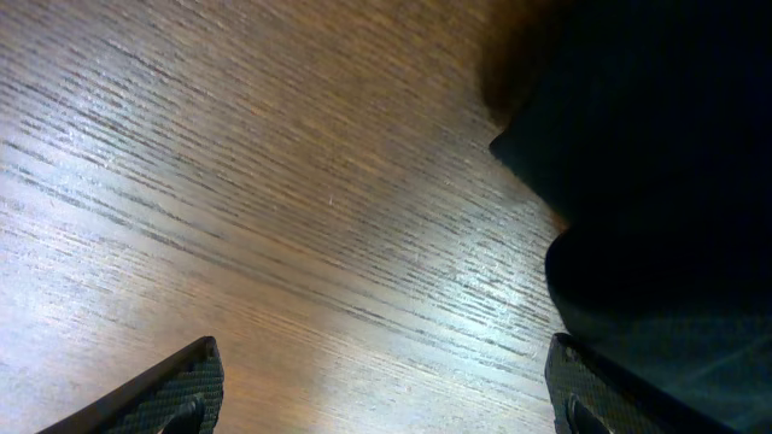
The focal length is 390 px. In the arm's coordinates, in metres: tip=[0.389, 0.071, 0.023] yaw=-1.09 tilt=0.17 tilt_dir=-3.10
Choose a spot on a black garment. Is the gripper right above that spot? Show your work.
Black garment: pixel (633, 144)
Where the gripper would land: (392, 266)
Error right in the image ≈ 0.050 m
Error up in the image ≈ 0.049 m
Image right, in the arm's axes = (cos(yaw), sin(yaw)) = (cos(-1.09), sin(-1.09)) = (0.462, -0.887)
Image up, in the arm's axes = (-sin(yaw), cos(yaw)) = (0.887, 0.462)
Move = error right × image right + error up × image up = 0.050 × (0.462, -0.887) + 0.049 × (0.887, 0.462) = (0.067, -0.022) m
Goal = tip + move = (0.389, 0.071) + (0.067, -0.022) = (0.456, 0.049) m
Length of the move = √(0.067² + (-0.022)²) = 0.071 m
Lined up (within 0.02 m)? 0.071 ≥ 0.02, so no
